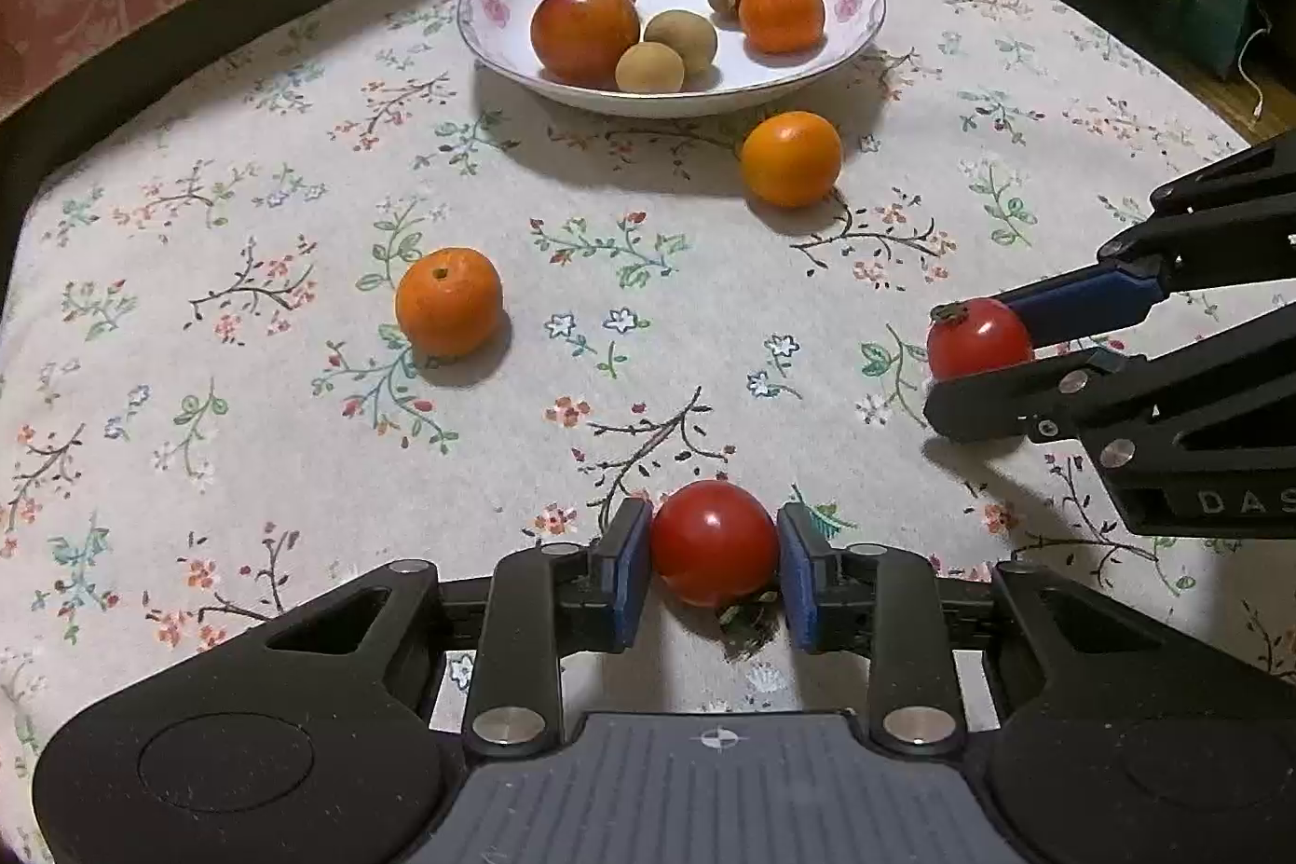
1. A robot must reject the incorrect claim about distance to the camera. Which does it reject: the large tomato at pixel (x=582, y=28) is nearer or the cherry tomato at pixel (x=712, y=533) is nearer?
the large tomato is nearer
2. If a lamp at the camera lit two equally pale objects, which would get more light, the large tomato at pixel (x=582, y=28) or the cherry tomato at pixel (x=712, y=533)?
the cherry tomato
